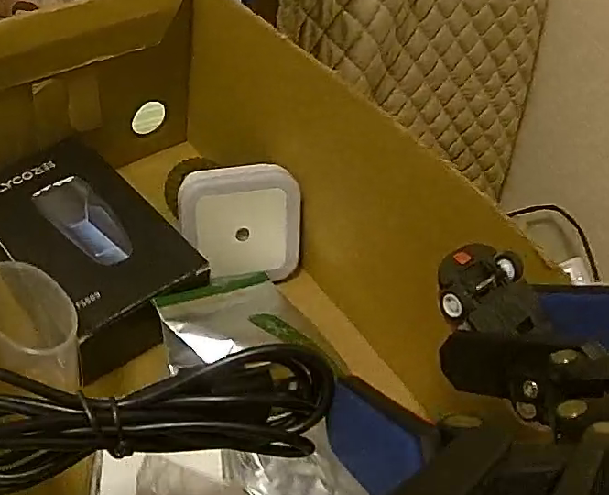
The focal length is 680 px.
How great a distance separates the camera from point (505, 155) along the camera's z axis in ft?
2.944

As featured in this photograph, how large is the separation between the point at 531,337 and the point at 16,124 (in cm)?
29.6

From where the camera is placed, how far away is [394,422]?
0.122 metres

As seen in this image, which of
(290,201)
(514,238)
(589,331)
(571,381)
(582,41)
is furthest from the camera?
(582,41)

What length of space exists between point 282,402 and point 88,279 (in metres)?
0.193

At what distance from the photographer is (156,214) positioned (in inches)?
13.84

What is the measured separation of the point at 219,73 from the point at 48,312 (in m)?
0.185

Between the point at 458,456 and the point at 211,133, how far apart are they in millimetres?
363

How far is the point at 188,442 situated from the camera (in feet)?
0.482

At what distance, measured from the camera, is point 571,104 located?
0.817 metres

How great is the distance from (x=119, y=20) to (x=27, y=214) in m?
0.120

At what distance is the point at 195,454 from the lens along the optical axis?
0.253m

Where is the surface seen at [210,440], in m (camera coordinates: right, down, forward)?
(-0.020, 0.043, 0.148)

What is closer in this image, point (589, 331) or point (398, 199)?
point (589, 331)

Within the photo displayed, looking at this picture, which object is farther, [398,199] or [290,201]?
[290,201]

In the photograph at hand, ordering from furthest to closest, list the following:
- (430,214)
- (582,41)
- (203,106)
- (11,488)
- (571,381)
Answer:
(582,41) > (203,106) > (430,214) > (571,381) > (11,488)

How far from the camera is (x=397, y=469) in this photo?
0.389 ft

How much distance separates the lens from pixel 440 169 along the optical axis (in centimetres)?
28.2

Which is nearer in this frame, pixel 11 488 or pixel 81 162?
pixel 11 488

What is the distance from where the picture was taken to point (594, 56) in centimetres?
76.0

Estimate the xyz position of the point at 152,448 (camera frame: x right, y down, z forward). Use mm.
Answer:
(-33, 45, 146)

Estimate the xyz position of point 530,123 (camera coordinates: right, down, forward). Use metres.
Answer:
(0.314, -0.160, 0.886)

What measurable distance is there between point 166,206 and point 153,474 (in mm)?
216
